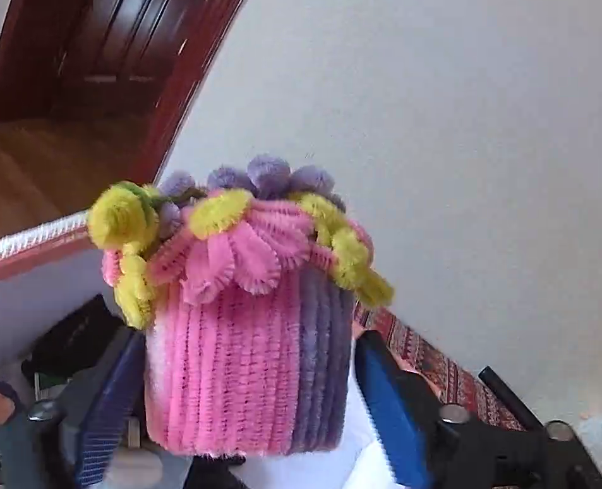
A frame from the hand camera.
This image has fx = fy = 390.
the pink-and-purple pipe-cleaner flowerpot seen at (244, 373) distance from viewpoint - 0.092 meters
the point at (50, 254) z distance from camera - 0.214 meters
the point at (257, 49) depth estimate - 0.665 meters
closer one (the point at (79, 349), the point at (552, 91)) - the point at (79, 349)
